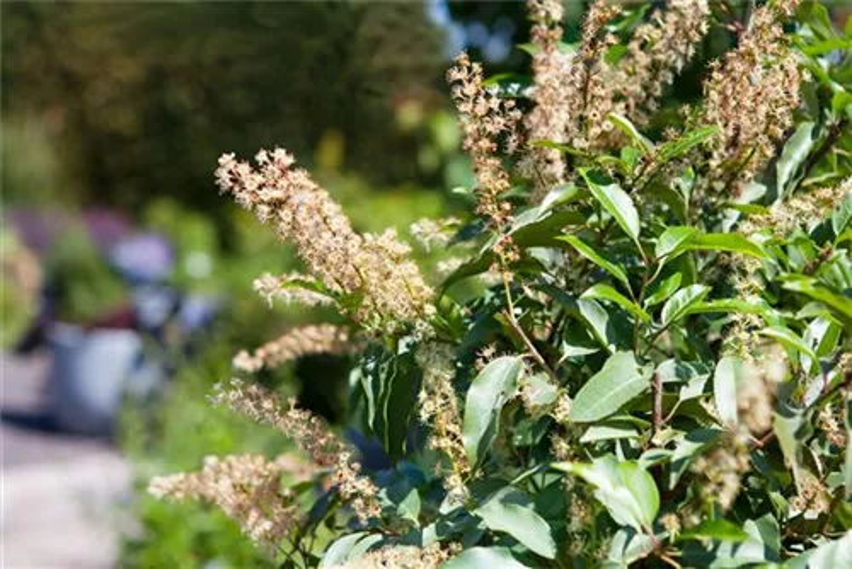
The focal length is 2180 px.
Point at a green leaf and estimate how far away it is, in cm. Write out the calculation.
Position in the image: (391, 396)
Edge pixels: (387, 351), (394, 460)
Apparent size = sqrt((394 - 387)**2 + (460 - 351)**2) = 109 px
Real size ~ 6.3 cm
Distance = focal length * real size / apparent size = 2180 * 6.3 / 109 = 126.0 cm
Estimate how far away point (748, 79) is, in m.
1.211
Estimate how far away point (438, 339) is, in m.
1.238
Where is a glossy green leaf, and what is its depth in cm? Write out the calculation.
Position in the image: (488, 404)
Edge pixels: (467, 459), (506, 356)
Apparent size = sqrt((506 - 467)**2 + (459 - 356)**2) = 110 px
Real size ~ 5.8 cm
Distance = focal length * real size / apparent size = 2180 * 5.8 / 110 = 114.9 cm
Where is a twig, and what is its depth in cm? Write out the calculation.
Position in the image: (530, 346)
Edge pixels: (503, 310), (558, 382)
Apparent size = sqrt((558 - 503)**2 + (382 - 310)**2) = 91 px
Real size ~ 4.9 cm
Distance = focal length * real size / apparent size = 2180 * 4.9 / 91 = 117.4 cm
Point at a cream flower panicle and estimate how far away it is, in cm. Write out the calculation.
Position in the image: (331, 242)
Edge pixels: (227, 154), (428, 326)
Apparent size = sqrt((428 - 227)**2 + (326 - 154)**2) = 265 px
Real size ~ 14.1 cm
Distance = focal length * real size / apparent size = 2180 * 14.1 / 265 = 116.0 cm
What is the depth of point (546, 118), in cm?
125.1
